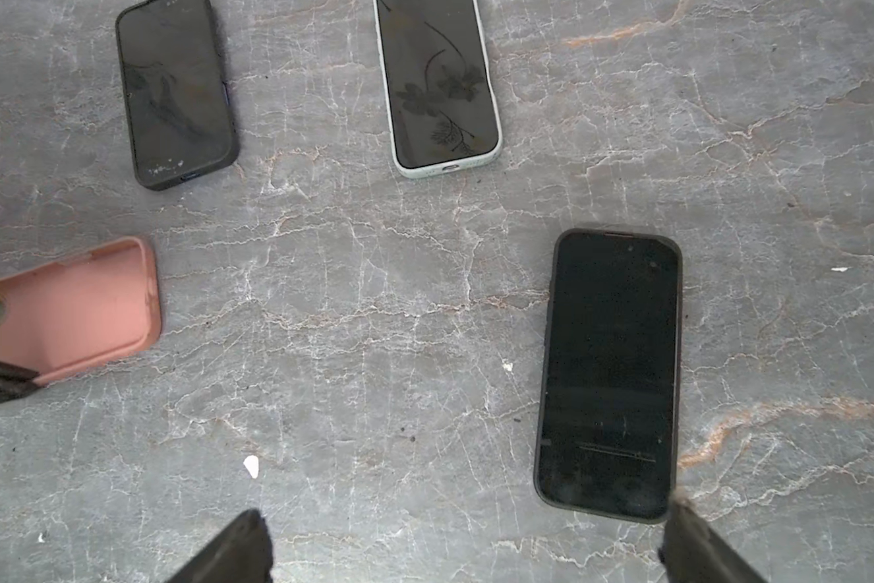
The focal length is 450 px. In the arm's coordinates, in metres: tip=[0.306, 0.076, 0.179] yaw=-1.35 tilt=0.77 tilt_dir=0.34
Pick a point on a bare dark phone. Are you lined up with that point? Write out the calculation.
Bare dark phone: pixel (611, 375)
Spot straight below the gripper: (491, 466)
Offset right in the picture ≈ 0.070 m
Offset up in the picture ≈ 0.046 m
Picture right, in the arm's axes = (cos(yaw), sin(yaw)) = (cos(-1.35), sin(-1.35)) = (0.219, -0.976)
Picture up, in the arm's axes = (-sin(yaw), cos(yaw)) = (0.976, 0.219)
Move = offset right * picture right + offset up * picture up = 0.070 * (0.219, -0.976) + 0.046 * (0.976, 0.219) = (0.060, -0.058) m
Target = tip + move = (0.306, 0.076) + (0.060, -0.058) = (0.366, 0.018) m
Length of the move = sqrt(0.060^2 + (-0.058)^2) = 0.083 m
Lined up (within 0.02 m)? 0.083 >= 0.02, so no
